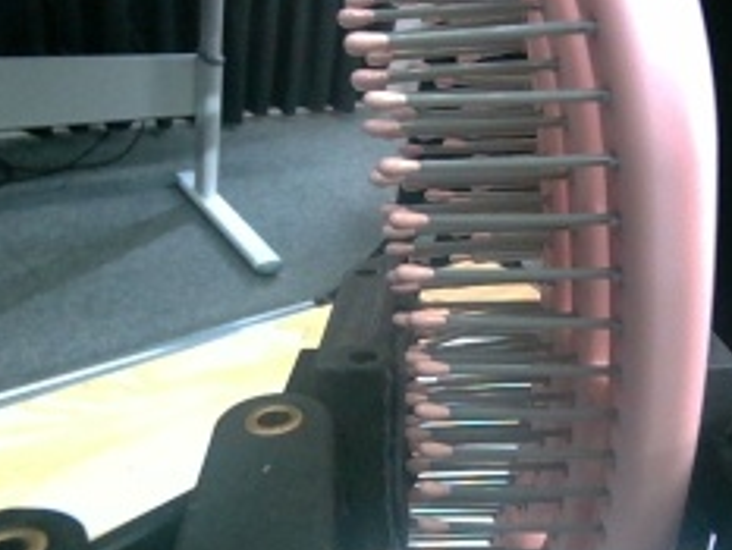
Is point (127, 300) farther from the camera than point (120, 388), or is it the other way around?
point (127, 300)
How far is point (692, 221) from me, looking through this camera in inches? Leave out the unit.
2.5
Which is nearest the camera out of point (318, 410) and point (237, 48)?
point (318, 410)
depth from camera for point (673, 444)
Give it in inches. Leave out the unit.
2.8
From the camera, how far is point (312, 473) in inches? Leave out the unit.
2.6
